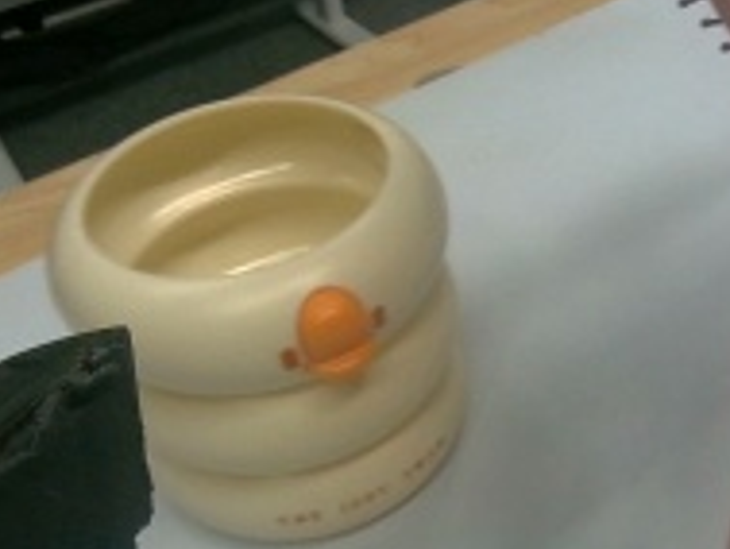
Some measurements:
Estimate how far from the lens the spot at pixel 673,237 is. Answer: approx. 12.7 inches
Depth check: is the spot at pixel 608,226 in front of the spot at pixel 496,369 from the camera's point of view? Answer: no
Does the camera see the spot at pixel 137,102 at a greater distance than the spot at pixel 565,434? Answer: yes
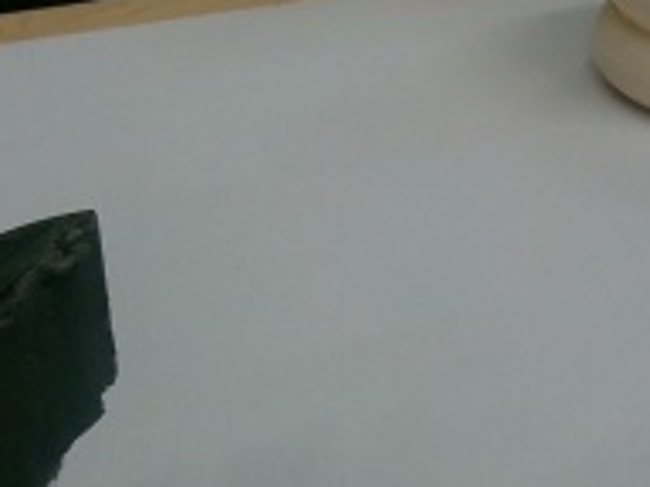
Estimate how far from the lens the spot at pixel 137,329 is. Answer: approx. 8.7 inches
Depth check: is the spot at pixel 228,437 in front of the spot at pixel 221,285 from the camera's point of view? Answer: yes
Does the camera see the spot at pixel 516,160 at a greater distance than the spot at pixel 563,373? Answer: yes
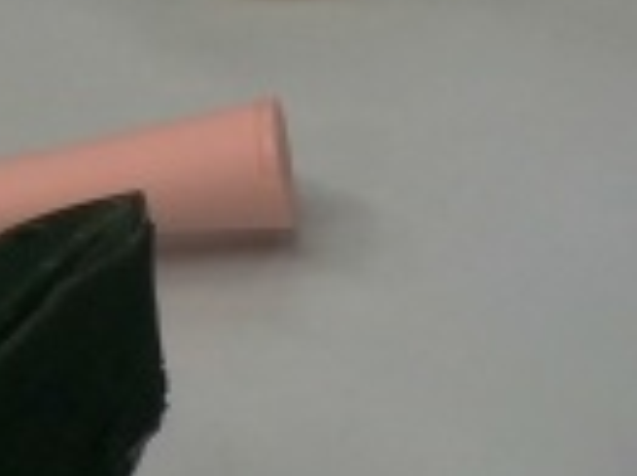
Estimate how far from the lens the spot at pixel 391,51 is. Answer: approx. 12.9 inches
Depth check: is the spot at pixel 352,60 in front of the spot at pixel 401,230 from the camera's point of view? Answer: no
Does the camera see the spot at pixel 245,303 at a greater distance than the spot at pixel 31,21? Answer: no
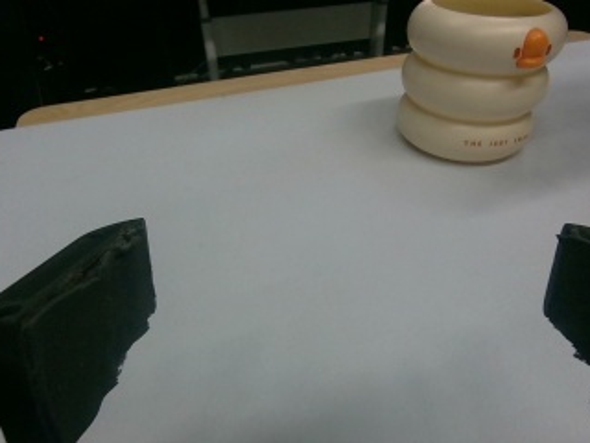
Estimate how far from the lens the spot at pixel 509,237 is. Answer: approx. 9.0 inches
Depth check: is the spot at pixel 142,309 in front of the spot at pixel 439,229 from the camera's point of view? Answer: yes
Does the camera see the spot at pixel 301,192 at a greater distance than the spot at pixel 163,41? Answer: no
